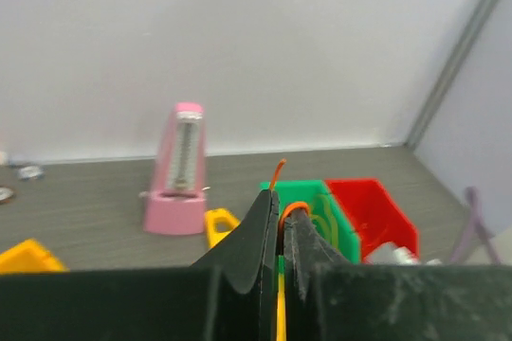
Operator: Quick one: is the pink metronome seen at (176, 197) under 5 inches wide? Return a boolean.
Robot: True
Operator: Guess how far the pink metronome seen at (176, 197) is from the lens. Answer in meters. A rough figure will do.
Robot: 0.61
